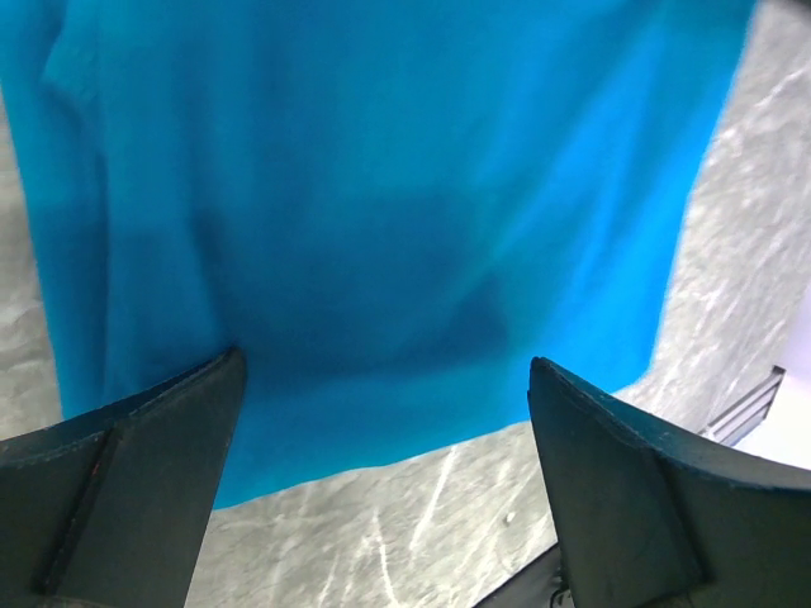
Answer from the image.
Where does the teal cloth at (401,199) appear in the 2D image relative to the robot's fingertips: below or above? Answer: Above
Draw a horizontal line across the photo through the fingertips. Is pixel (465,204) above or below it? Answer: Above
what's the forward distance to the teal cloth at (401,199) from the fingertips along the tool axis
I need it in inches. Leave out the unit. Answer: 1.5
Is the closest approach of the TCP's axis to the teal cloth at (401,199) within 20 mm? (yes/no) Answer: No
